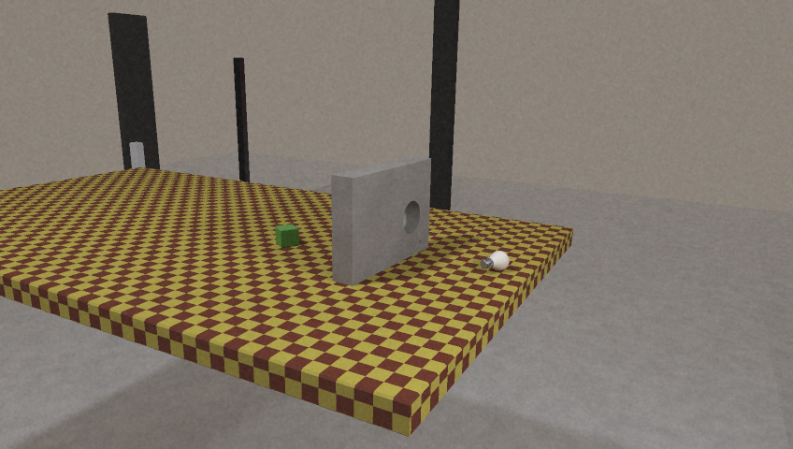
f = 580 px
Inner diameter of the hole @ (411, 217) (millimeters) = 43
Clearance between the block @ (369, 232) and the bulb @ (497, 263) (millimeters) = 99
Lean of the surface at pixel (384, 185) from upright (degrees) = 0
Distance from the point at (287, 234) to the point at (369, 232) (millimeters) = 164
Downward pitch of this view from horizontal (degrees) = 15
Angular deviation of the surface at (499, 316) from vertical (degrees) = 1
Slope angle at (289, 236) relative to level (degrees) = 90
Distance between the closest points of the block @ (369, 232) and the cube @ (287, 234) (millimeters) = 120
